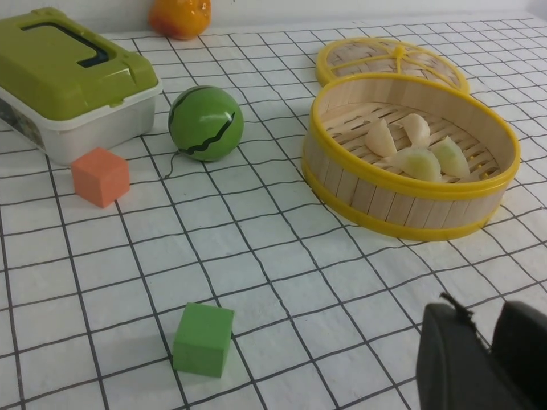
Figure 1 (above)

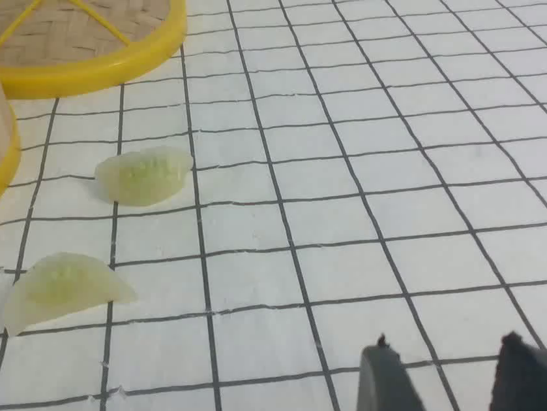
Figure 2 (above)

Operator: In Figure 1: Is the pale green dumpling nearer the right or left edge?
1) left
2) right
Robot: 2
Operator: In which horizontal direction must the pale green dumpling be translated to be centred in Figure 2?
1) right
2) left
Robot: 1
